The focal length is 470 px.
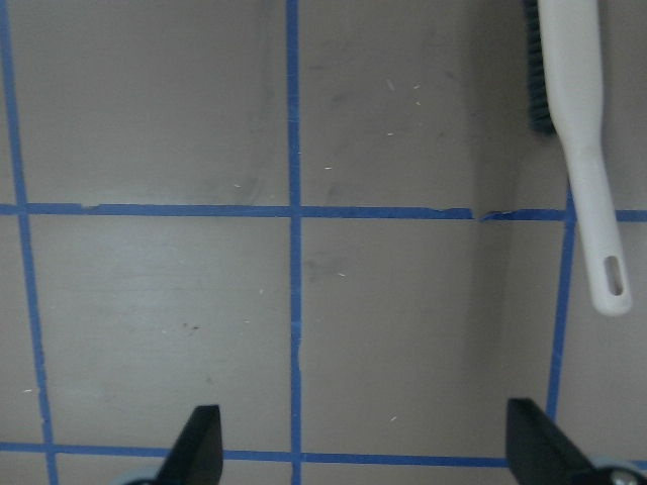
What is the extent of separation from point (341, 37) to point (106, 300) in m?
0.31

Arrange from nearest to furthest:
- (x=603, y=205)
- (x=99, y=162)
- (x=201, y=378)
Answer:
(x=603, y=205) → (x=99, y=162) → (x=201, y=378)

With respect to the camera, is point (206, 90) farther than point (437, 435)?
No

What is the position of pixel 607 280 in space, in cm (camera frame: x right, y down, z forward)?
(19.5, 2.5, 32.4)

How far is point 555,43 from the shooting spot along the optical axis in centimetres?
32.7

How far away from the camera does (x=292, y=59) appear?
0.38 m

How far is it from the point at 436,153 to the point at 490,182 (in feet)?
0.17

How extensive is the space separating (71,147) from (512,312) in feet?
1.35

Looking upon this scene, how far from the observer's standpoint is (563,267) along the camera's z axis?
40.9cm

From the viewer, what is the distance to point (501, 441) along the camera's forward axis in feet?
1.45

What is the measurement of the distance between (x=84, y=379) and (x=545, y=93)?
0.48 m

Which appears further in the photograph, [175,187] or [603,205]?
[175,187]

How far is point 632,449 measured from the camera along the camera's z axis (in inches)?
17.32

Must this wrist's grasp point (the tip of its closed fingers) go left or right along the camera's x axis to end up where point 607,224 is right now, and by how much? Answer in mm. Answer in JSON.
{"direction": "right", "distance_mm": 184}

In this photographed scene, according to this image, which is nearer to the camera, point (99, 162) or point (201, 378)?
point (99, 162)

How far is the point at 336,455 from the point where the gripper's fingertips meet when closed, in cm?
32.5

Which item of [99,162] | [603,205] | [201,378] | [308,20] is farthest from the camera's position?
[201,378]

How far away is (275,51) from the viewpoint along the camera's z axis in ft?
1.26

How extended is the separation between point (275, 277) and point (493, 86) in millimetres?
244

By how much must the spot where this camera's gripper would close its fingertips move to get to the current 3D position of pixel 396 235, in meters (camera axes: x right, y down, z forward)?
(0.050, -0.065, 0.248)

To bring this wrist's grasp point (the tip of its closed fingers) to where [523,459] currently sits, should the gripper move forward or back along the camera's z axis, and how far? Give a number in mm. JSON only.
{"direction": "back", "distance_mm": 26}

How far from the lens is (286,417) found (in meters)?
0.45

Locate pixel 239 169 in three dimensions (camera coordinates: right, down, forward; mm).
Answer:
(-73, -64, 402)

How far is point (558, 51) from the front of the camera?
327 millimetres

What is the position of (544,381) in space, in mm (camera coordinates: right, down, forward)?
(202, 126, 430)

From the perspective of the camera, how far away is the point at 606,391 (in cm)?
43.0

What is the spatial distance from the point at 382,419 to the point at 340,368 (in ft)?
0.22
